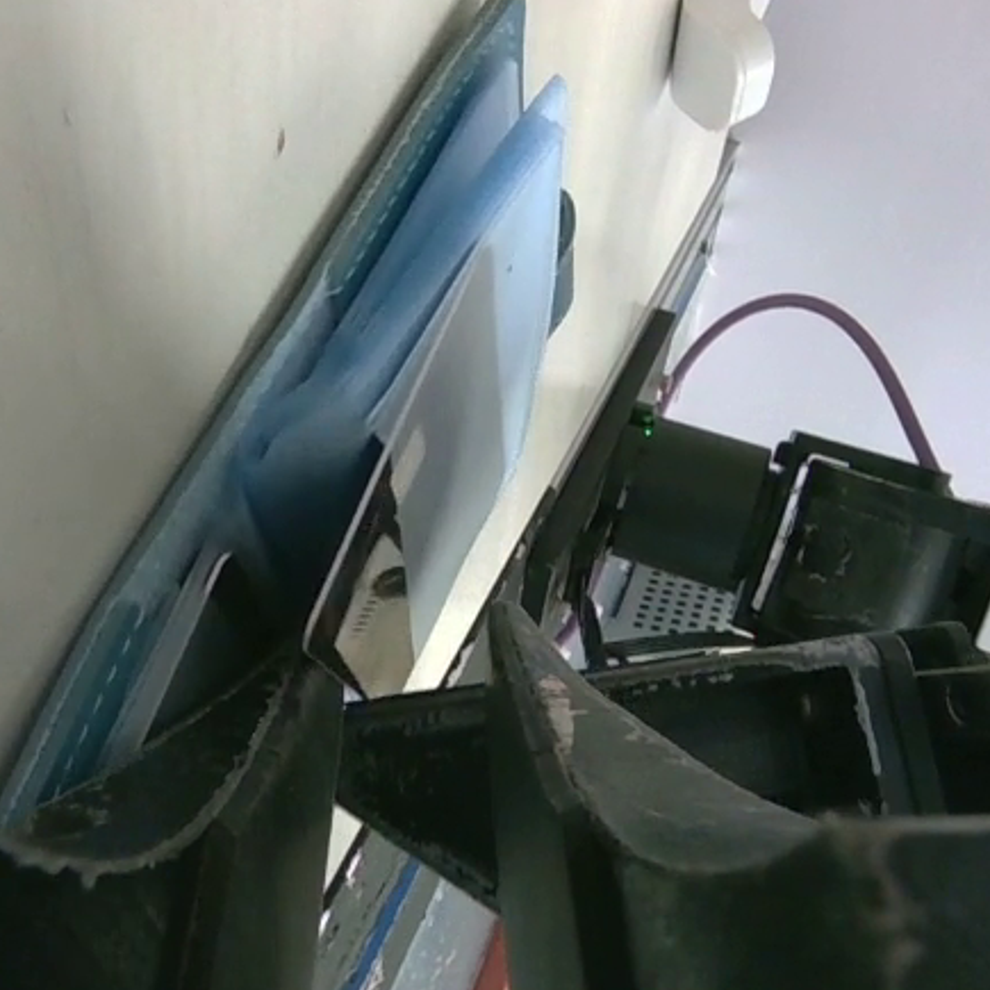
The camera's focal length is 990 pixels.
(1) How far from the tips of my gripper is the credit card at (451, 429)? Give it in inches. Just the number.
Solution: 1.2
